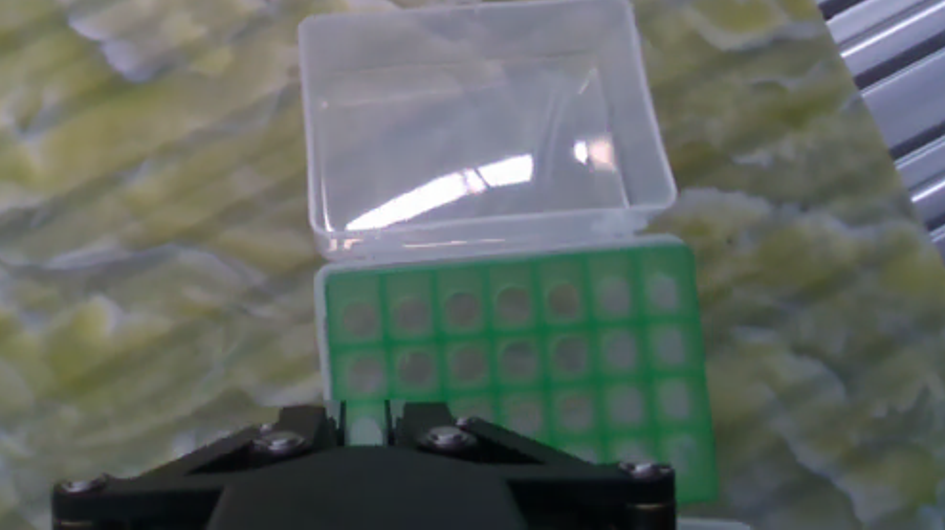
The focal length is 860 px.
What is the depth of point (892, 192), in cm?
42.7
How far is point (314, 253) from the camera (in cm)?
41.1
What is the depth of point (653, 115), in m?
0.420
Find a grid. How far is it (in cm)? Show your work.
Pixel: (551, 339)
Edges: (344, 400), (702, 370)
Span in pixels = √((702 - 344)² + (400 - 370)²) = 359 px
Real span ≈ 11.6 cm
Depth = focal length · real span / span in pixels = 860 · 11.6 / 359 = 27.8 cm
